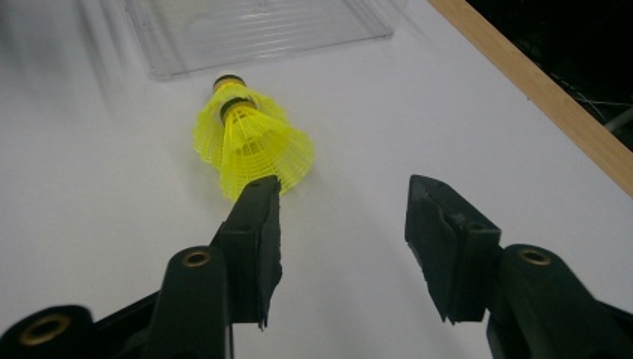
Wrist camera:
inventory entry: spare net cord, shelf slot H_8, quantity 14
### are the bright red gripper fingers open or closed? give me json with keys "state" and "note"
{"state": "open", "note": "the gripper fingers are black, not bright red"}

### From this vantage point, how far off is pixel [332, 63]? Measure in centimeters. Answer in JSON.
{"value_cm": 31.6}

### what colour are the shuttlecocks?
bright yellow

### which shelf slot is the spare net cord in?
the spare net cord is in shelf slot H_8.

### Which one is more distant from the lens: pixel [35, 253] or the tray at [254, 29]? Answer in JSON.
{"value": "tray at [254, 29]"}

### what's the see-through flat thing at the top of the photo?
it looks like a clear plastic tray or lid.

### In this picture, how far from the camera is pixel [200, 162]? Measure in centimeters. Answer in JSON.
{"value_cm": 23.7}

